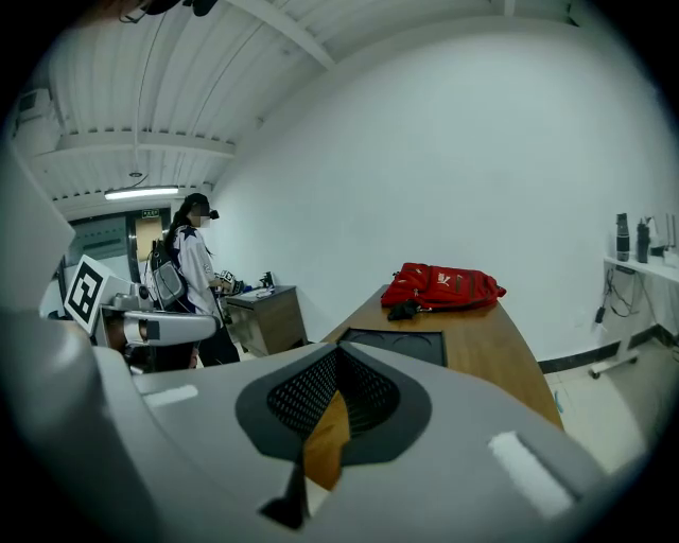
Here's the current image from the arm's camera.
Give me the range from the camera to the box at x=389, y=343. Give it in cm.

The box at x=389, y=343 sits about 32.8 centimetres away.

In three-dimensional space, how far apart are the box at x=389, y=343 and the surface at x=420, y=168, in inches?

Somewhere around 37.3 inches.

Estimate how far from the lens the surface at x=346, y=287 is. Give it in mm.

Roughly 1246 millimetres from the viewpoint.

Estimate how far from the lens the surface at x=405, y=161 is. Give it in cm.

The depth is 82.0 centimetres.

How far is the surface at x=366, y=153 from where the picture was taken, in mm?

About 935 millimetres.

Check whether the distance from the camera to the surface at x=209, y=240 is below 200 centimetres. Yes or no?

No

